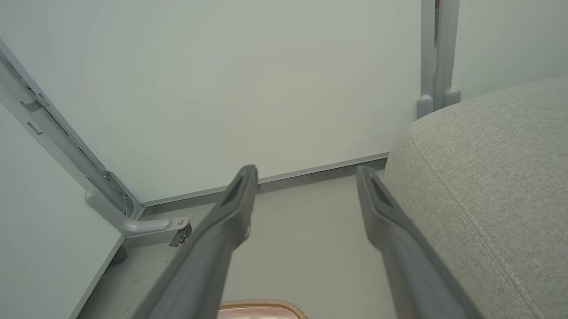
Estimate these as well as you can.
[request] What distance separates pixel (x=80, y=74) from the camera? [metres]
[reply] That's 0.614 metres.
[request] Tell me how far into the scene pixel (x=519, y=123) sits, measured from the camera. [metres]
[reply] Close to 0.269 metres.
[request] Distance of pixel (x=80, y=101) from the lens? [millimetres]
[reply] Estimated at 657 millimetres.
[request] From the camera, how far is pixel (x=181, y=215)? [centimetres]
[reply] Close to 89.1 centimetres.
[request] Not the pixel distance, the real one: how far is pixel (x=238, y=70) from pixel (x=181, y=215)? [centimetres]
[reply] Roughly 56.2 centimetres in a straight line.
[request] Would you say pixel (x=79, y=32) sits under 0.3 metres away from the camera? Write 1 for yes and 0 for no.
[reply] 0
